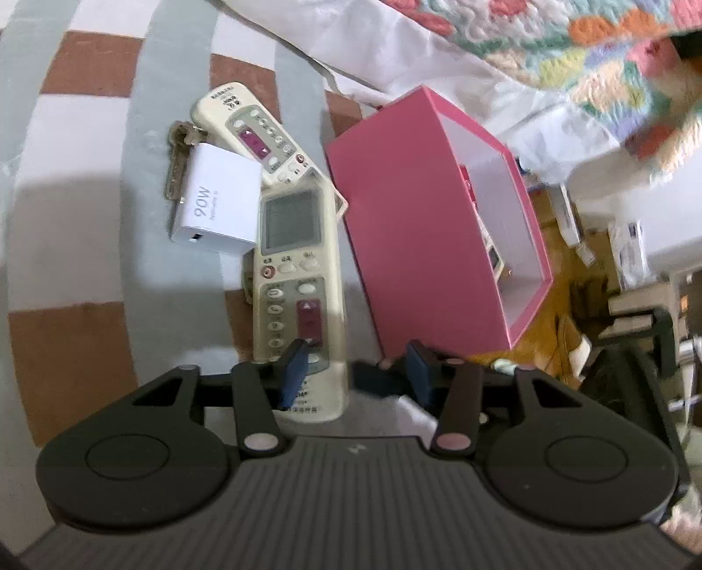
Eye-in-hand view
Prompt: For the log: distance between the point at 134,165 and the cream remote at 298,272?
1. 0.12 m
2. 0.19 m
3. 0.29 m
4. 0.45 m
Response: 1. 0.12 m

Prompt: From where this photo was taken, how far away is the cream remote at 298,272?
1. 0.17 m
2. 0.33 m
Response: 1. 0.17 m

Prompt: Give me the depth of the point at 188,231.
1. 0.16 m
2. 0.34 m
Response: 1. 0.16 m

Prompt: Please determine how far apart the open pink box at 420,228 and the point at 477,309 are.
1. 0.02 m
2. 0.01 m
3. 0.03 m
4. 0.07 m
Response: 4. 0.07 m

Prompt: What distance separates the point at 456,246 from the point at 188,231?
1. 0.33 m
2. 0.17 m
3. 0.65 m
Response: 2. 0.17 m

